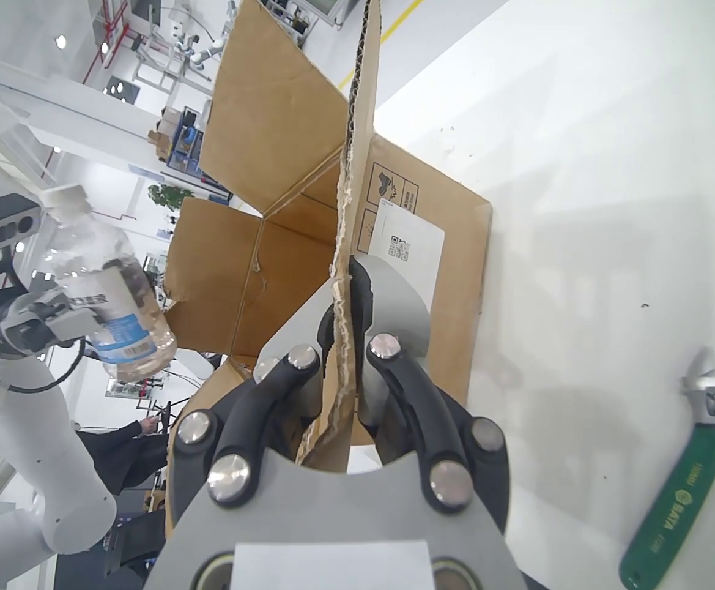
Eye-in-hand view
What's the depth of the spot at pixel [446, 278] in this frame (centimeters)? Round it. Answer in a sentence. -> The camera is separated from the spot at pixel [446, 278] by 23cm.
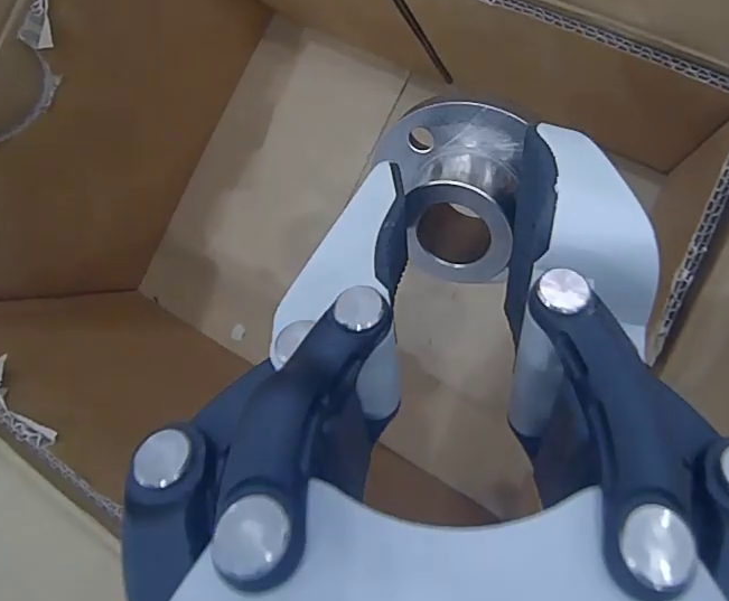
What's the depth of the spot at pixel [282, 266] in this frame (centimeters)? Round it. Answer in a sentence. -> The camera is separated from the spot at pixel [282, 266] by 38cm.
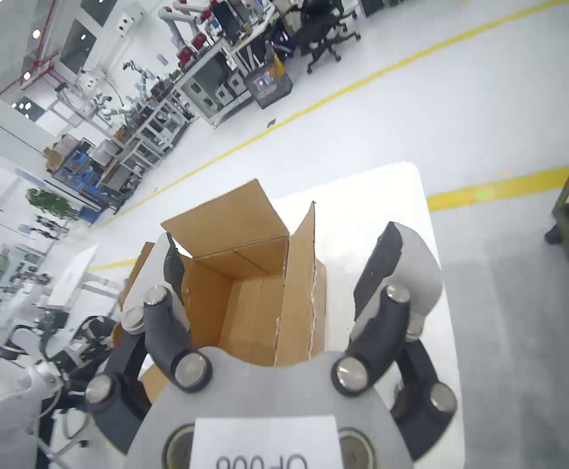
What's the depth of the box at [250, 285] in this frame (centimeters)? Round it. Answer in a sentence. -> The camera is separated from the box at [250, 285] by 59cm.
